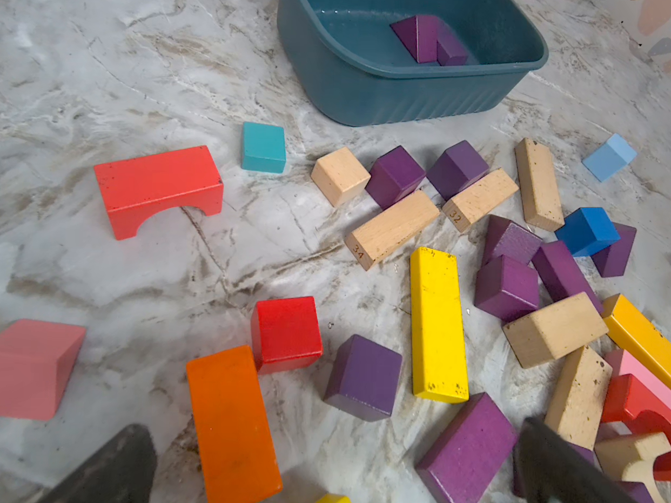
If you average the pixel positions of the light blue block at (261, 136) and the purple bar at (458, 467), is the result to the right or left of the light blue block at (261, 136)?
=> Right.
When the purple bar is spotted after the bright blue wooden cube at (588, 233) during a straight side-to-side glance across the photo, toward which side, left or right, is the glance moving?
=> Left.
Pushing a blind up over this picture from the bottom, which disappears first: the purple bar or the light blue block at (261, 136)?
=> The purple bar.
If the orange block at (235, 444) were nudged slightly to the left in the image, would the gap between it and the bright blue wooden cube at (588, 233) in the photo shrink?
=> No.
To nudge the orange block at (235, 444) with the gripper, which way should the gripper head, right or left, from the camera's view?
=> Left.
